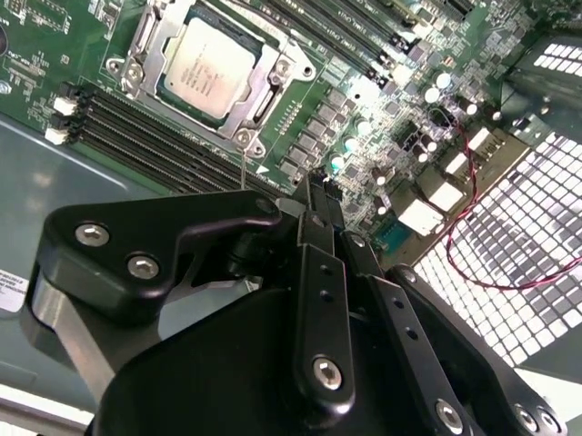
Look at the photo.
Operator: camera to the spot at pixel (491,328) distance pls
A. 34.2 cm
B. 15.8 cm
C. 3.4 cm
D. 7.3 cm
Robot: B. 15.8 cm
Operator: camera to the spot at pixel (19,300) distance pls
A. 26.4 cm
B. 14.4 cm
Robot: B. 14.4 cm
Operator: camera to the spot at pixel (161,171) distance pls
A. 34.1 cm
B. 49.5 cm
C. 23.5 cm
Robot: C. 23.5 cm
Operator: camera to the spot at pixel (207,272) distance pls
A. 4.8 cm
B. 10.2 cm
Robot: B. 10.2 cm
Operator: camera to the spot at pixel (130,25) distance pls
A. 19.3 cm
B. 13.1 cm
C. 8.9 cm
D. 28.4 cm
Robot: A. 19.3 cm
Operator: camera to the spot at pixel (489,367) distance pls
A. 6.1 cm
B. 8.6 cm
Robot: B. 8.6 cm
